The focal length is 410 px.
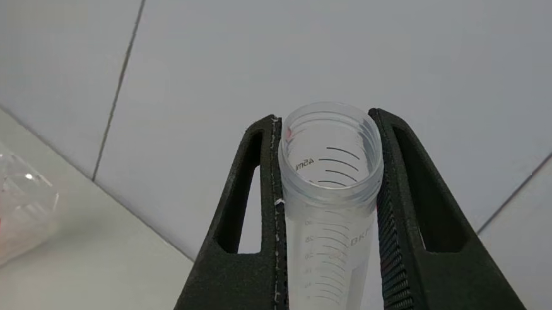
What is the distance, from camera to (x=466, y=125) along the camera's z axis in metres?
0.335

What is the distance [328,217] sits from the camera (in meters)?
0.151

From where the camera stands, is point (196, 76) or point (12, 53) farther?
point (12, 53)

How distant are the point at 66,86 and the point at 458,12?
45.2 centimetres

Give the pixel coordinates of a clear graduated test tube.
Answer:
(330, 209)

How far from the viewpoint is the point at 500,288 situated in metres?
0.101

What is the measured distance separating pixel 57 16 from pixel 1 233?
0.253 meters

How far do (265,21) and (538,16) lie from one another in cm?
22.2

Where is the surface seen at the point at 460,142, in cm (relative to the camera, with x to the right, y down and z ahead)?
(15.6, -1.0, 34.2)

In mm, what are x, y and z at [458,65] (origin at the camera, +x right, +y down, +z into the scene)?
(147, -72, 323)

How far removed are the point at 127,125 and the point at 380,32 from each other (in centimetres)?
31.4

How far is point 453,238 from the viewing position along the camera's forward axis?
0.394 feet

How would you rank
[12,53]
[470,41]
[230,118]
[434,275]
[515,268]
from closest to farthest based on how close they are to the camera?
[434,275] → [470,41] → [515,268] → [230,118] → [12,53]

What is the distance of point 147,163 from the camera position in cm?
50.1

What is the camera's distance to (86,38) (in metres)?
0.477

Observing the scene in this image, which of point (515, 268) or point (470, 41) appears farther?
point (515, 268)

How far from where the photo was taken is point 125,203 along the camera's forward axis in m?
0.540

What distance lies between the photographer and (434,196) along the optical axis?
0.432 feet
